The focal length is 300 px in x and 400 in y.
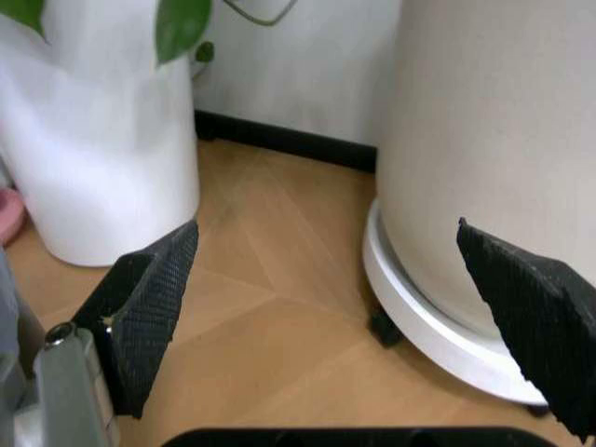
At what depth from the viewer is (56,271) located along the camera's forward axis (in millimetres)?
580

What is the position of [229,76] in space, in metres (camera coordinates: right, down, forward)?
(-0.193, -0.331, 0.892)

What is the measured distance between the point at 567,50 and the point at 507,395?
0.315 metres

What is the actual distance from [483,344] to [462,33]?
0.289 metres

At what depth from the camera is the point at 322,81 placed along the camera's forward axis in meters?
0.824

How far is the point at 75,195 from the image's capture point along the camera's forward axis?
504 mm

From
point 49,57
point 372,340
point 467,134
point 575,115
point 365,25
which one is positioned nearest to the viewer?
point 575,115

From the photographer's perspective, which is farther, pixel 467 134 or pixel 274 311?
pixel 274 311

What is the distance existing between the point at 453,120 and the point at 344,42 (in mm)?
514

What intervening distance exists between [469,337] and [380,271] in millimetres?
146

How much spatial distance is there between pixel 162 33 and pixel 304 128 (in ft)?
1.907

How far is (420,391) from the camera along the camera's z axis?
0.463m

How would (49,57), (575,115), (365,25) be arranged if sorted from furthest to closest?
(365,25) > (49,57) > (575,115)

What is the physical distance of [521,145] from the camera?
0.935 ft

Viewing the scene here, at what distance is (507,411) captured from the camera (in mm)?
449

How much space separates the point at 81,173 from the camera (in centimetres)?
48.8

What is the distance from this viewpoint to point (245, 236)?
67.7 centimetres

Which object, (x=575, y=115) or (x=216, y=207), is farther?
(x=216, y=207)

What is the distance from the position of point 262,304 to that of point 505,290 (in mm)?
490

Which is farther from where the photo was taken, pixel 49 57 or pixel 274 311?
pixel 274 311

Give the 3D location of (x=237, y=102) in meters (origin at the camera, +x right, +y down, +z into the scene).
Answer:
(-0.173, -0.280, 0.917)

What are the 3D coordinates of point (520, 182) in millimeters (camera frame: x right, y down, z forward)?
(224, -32, 295)

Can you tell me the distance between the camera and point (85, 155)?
0.476 m
